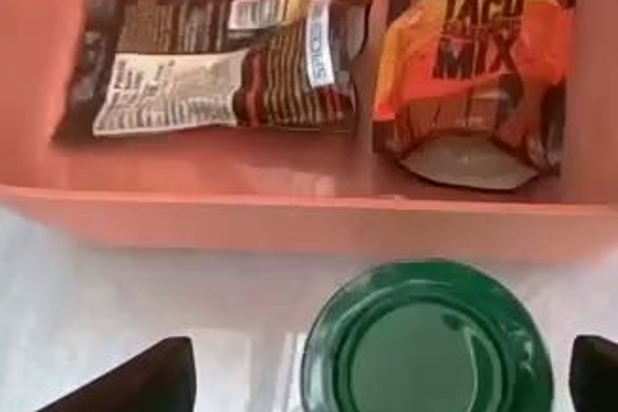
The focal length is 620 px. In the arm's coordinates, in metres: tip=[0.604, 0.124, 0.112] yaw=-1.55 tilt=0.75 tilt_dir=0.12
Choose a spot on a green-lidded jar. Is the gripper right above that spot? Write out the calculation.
Green-lidded jar: pixel (428, 377)
Spot straight below the gripper: (390, 360)
Offset right in the image ≈ 0.006 m
Offset up in the image ≈ -0.004 m
Image right, in the arm's axes = (cos(yaw), sin(yaw)) = (cos(-1.55), sin(-1.55)) = (0.021, -1.000)
Image up, in the arm's axes = (-sin(yaw), cos(yaw)) = (1.000, 0.021)
Move = offset right × image right + offset up × image up = 0.006 × (0.021, -1.000) + (-0.004) × (1.000, 0.021) = (-0.004, -0.006) m
Target = tip + move = (0.604, 0.124) + (-0.004, -0.006) = (0.600, 0.118) m
Distance to move = √((-0.004)² + (-0.006)²) = 0.007 m
Lined up (within 0.02 m)? 0.007 < 0.02, so yes
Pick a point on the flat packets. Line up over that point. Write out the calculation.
Flat packets: pixel (480, 44)
Spot straight below the gripper: (390, 360)
Offset right in the image ≈ 0.039 m
Offset up in the image ≈ 0.141 m
Image right, in the arm's axes = (cos(yaw), sin(yaw)) = (cos(-1.55), sin(-1.55)) = (0.021, -1.000)
Image up, in the arm's axes = (-sin(yaw), cos(yaw)) = (1.000, 0.021)
Move = offset right × image right + offset up × image up = 0.039 × (0.021, -1.000) + 0.141 × (1.000, 0.021) = (0.142, -0.036) m
Target = tip + move = (0.604, 0.124) + (0.142, -0.036) = (0.746, 0.088) m
Distance to move = √(0.142² + (-0.036)²) = 0.146 m
Lined up to begin with (within 0.02 m)? 0.146 ≥ 0.02, so no
